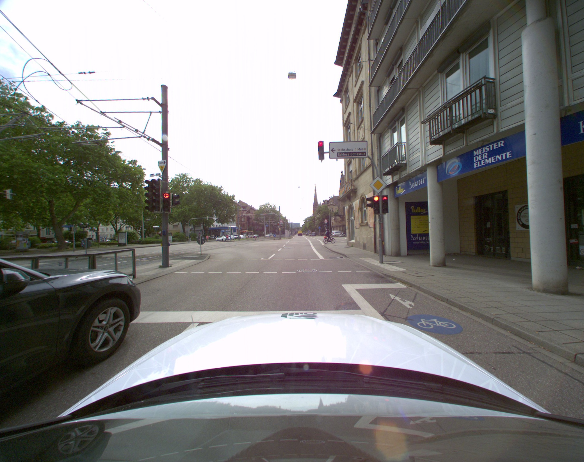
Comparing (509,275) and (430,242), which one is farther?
(430,242)

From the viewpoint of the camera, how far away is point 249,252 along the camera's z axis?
17042mm

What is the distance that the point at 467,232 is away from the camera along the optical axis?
37.9 ft

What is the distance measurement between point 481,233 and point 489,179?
2.67 metres

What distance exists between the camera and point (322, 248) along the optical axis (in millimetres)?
20985

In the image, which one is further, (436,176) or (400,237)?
(400,237)

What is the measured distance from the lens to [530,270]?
16.1 ft

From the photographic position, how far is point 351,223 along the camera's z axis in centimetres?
2104

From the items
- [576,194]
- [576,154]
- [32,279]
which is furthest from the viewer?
[576,194]

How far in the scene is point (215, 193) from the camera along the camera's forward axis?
6746 cm

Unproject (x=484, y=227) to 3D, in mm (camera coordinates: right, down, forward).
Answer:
(10289, -141, 11925)

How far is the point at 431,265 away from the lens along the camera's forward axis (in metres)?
8.43

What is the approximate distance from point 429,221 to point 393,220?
3.54 metres

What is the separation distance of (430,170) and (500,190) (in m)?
4.03

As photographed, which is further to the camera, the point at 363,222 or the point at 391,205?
the point at 363,222

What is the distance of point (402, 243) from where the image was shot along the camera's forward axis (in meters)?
12.2

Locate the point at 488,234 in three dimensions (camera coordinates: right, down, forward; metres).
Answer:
(9.78, 0.27, 11.10)

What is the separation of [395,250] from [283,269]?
22.7 ft

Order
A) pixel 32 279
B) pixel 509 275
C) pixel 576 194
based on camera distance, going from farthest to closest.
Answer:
pixel 576 194 > pixel 509 275 > pixel 32 279

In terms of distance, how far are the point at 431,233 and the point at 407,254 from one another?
13.3 feet

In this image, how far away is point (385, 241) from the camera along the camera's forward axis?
12577 mm

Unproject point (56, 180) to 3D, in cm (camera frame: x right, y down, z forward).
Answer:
(-2636, -531, 2406)

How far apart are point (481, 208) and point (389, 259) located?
5401mm
